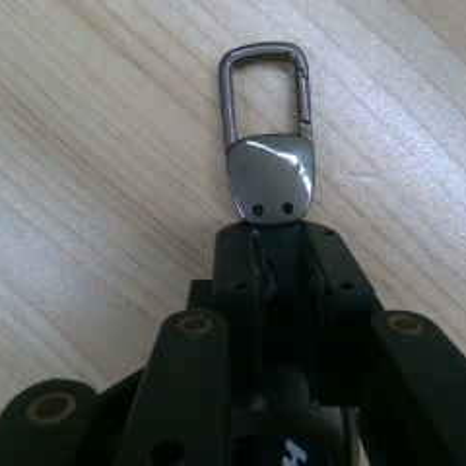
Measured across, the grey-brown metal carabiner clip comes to 2 cm.
